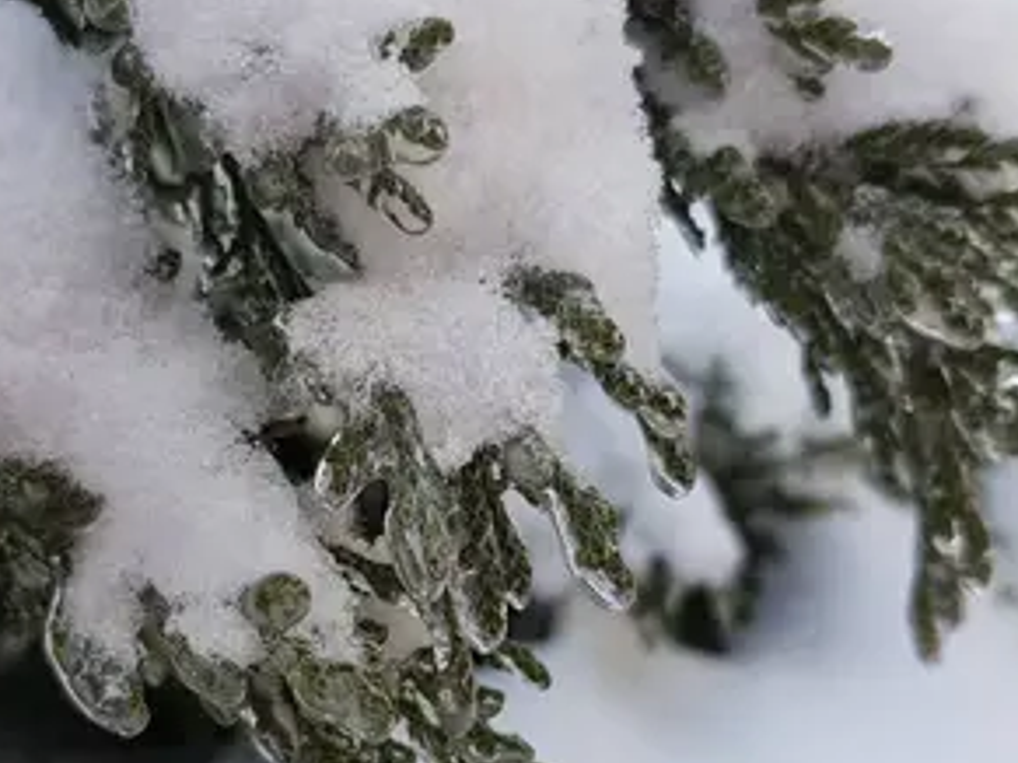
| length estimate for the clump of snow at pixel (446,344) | 38 mm |
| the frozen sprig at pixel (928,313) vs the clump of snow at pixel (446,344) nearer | the clump of snow |
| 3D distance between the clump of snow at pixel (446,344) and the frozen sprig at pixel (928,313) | 104 mm |
